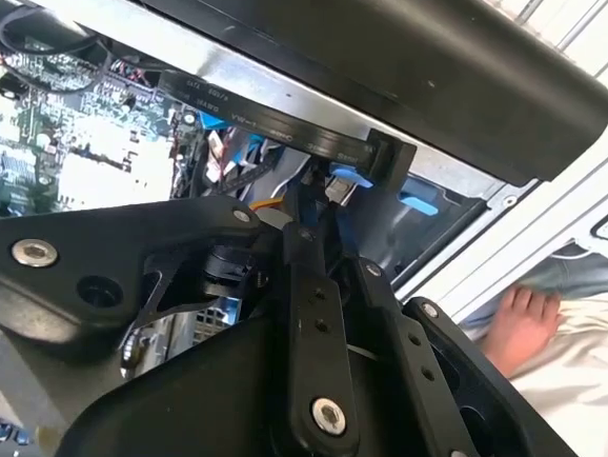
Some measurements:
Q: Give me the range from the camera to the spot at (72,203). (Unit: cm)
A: Looks like 33.2 cm.
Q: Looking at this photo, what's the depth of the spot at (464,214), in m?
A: About 0.168 m.
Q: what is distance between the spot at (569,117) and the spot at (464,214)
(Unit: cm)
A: Looks like 5.1 cm.
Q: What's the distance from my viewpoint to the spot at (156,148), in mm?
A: The camera is 303 mm from the spot at (156,148).
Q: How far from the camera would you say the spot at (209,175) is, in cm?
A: That's 27.1 cm.
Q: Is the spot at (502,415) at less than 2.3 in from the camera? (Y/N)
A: N.
